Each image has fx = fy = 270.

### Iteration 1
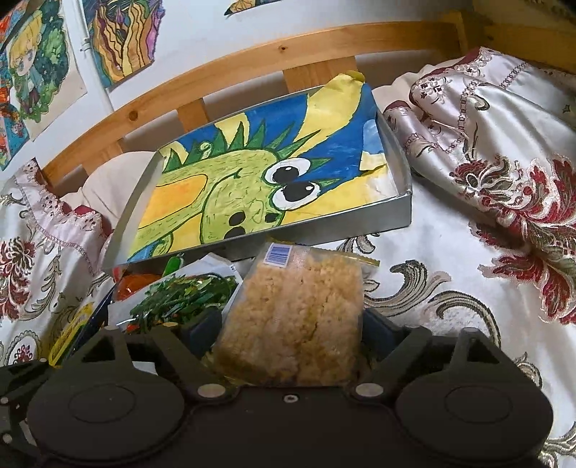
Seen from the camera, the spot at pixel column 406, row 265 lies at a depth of 17.7 centimetres.
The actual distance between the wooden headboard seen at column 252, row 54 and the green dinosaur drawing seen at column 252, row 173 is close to 20.9 centimetres.
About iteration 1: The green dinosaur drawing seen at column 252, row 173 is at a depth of 31.6 centimetres.

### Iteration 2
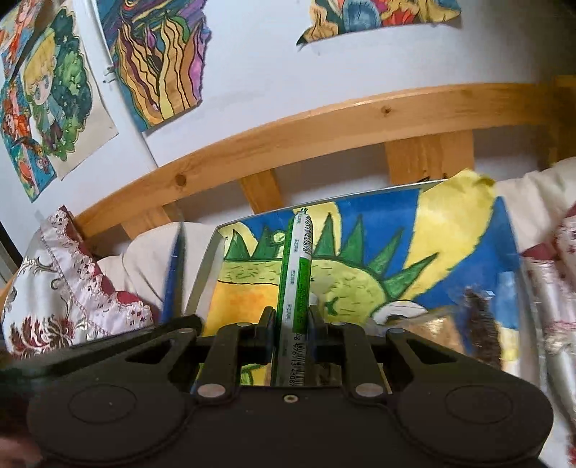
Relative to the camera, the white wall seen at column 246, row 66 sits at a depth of 30.3 centimetres.
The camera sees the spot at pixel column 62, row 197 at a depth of 48.4 centimetres.
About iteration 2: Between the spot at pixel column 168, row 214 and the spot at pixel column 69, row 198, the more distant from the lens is the spot at pixel column 69, row 198.

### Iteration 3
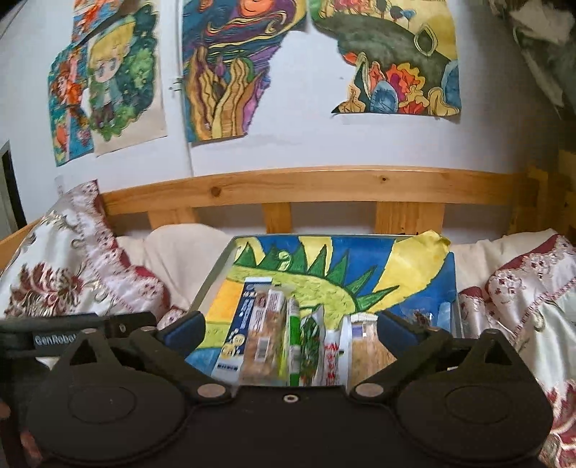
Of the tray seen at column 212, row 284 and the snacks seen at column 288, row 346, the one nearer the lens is the snacks.
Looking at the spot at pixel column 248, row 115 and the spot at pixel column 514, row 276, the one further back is the spot at pixel column 248, row 115.
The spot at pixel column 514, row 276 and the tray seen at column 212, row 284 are 42.8 centimetres apart.

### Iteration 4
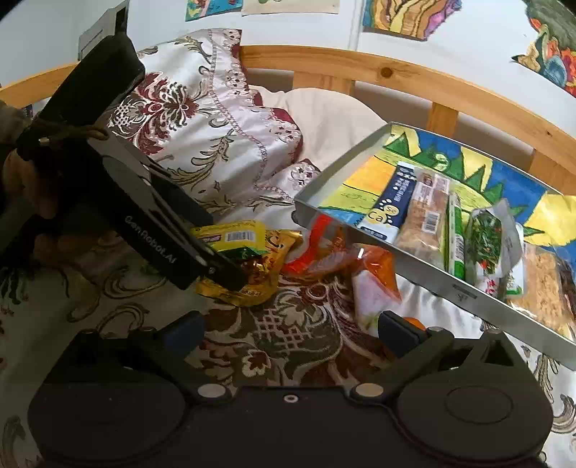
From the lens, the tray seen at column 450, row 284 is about 19.0 centimetres away.
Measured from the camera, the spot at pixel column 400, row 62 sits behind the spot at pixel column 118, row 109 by 5.2 centimetres.
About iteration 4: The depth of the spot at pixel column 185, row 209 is 23.0 centimetres.
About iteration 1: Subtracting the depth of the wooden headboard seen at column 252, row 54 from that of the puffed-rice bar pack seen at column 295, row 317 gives -19.2 centimetres.
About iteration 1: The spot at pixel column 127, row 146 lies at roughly 42.6 centimetres from the camera.
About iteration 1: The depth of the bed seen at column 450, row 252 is 16.1 centimetres.
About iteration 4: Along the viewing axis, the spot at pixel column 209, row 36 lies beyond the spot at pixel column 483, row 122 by 6.8 centimetres.
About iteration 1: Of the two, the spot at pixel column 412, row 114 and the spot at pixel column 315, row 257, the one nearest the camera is the spot at pixel column 315, row 257.
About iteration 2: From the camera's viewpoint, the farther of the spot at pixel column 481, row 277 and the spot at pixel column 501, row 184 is the spot at pixel column 501, row 184.
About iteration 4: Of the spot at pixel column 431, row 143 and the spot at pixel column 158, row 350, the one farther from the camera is the spot at pixel column 431, row 143.
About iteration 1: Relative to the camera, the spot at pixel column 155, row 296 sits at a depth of 16.1 centimetres.
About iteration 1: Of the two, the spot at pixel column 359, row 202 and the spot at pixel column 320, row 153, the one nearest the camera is the spot at pixel column 359, row 202.
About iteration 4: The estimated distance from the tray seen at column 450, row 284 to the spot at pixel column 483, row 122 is 30.6 centimetres.
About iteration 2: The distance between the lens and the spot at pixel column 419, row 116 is 25.1 centimetres.
